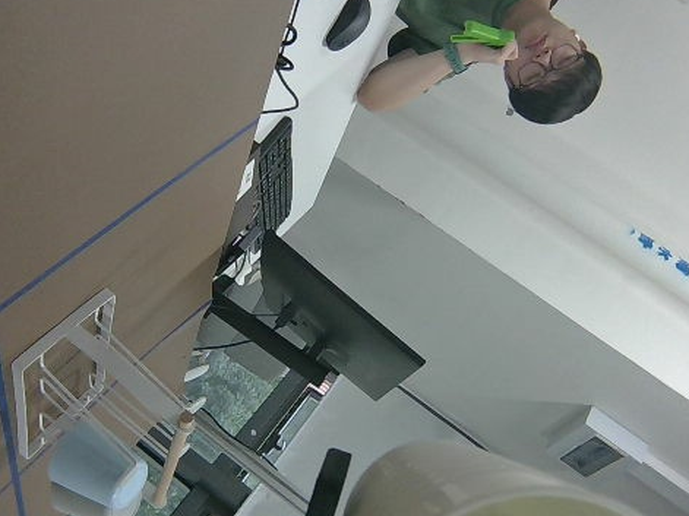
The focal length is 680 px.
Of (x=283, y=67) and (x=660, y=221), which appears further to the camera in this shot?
(x=660, y=221)

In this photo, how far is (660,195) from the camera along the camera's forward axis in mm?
2703

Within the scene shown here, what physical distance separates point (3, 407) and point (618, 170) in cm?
252.8

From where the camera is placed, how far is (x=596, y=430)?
2.54m

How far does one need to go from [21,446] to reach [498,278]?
189.9 cm

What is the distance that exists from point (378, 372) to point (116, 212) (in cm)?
69.0

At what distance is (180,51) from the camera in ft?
1.87

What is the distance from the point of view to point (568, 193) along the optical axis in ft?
8.45

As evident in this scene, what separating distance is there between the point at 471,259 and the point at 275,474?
1307 millimetres

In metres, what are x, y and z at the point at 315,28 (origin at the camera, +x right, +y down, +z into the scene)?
(-0.047, -0.368, 1.092)

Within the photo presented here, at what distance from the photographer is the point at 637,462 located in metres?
2.53

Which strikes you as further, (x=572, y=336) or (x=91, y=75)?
(x=572, y=336)

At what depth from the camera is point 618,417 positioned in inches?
100.32

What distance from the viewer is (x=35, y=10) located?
0.40 m

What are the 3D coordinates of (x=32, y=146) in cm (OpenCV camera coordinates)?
(-22.1, -7.9, 47.2)

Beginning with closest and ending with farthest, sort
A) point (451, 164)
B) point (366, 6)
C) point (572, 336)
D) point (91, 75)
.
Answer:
point (91, 75) → point (366, 6) → point (572, 336) → point (451, 164)

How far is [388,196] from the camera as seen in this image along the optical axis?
2483 mm

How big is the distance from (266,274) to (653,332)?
1.76 metres

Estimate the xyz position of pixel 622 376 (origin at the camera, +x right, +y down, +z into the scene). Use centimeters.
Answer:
(96.2, 41.2, 241.9)

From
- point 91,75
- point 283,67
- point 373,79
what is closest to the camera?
point 91,75

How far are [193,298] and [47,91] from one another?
627 millimetres

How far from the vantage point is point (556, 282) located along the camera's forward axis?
2448mm
